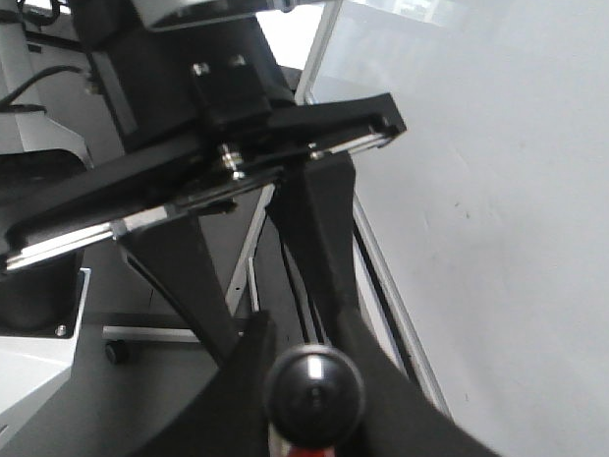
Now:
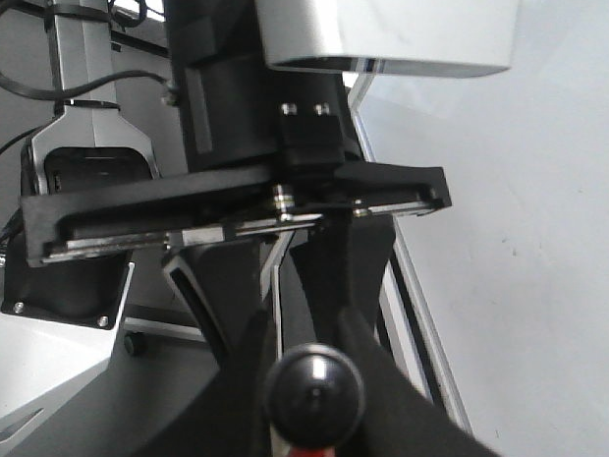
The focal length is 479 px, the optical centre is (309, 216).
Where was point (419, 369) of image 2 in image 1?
[391, 342]
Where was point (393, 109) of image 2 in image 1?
[345, 86]
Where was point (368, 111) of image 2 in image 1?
[322, 93]
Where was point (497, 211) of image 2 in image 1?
[449, 177]
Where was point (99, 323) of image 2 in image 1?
[57, 333]
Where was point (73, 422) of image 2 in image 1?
[59, 437]
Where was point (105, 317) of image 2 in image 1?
[63, 326]
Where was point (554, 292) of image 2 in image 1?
[507, 249]
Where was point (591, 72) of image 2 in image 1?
[525, 26]
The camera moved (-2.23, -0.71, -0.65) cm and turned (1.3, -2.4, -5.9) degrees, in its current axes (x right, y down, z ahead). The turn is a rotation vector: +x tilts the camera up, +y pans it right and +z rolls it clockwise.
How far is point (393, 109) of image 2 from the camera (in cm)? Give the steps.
Match in image 1: (345, 86)
Lens distortion: small
Without the rotation = (345, 86) rotated by (-1.3, 2.4, 5.9) degrees = (378, 102)
Parallax in x = 378 - 393 = -15 px
Pixels from centre = 378 - 309 = 69 px
Depth = (focal length × move right - pixels from centre × move ahead) / parallax = (479 × (-2.23) - 69 × (-0.65)) / (-15) = (-1068.17 - (-44.85)) / (-15) = -1023.32 / (-15) = 68.2 cm
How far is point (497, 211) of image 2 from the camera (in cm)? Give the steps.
Match in image 1: (449, 177)
Lens distortion: small
Without the rotation = (449, 177) rotated by (-1.3, 2.4, 5.9) degrees = (474, 203)
Parallax in x = 474 - 497 = -23 px
Pixels from centre = 474 - 309 = 165 px
Depth = (focal length × move right - pixels from centre × move ahead) / parallax = (479 × (-2.23) - 165 × (-0.65)) / (-23) = (-1068.17 - (-107.25)) / (-23) = -960.92 / (-23) = 41.8 cm
